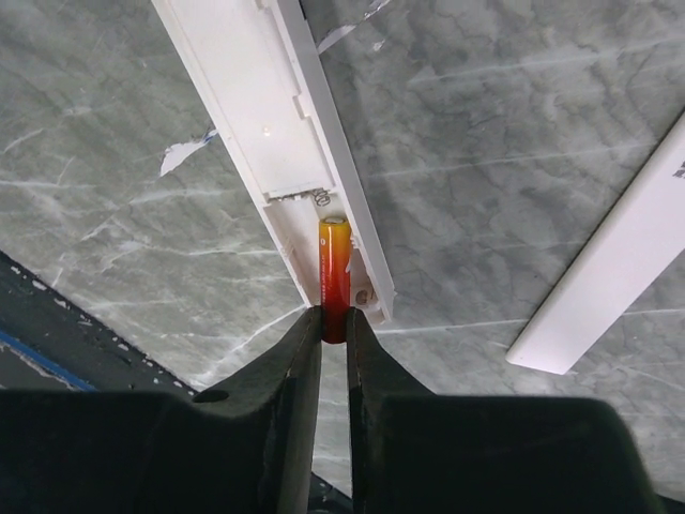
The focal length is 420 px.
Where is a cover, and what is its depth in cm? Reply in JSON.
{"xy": [610, 278], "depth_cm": 15.1}
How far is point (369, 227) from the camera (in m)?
0.14
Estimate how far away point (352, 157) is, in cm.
13.9
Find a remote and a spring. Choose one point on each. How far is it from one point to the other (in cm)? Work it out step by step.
Remote: pixel (257, 96), depth: about 10.6 cm
Spring: pixel (319, 198), depth: about 12.5 cm
Gap in the image plane: about 2.7 cm
Depth gap = 12.5 - 10.6 = 1.9 cm
Distance = sqrt(gap in the image plane^2 + depth gap^2) = sqrt(2.7^2 + 1.9^2) = 3.3 cm
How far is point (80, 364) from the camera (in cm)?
24.7
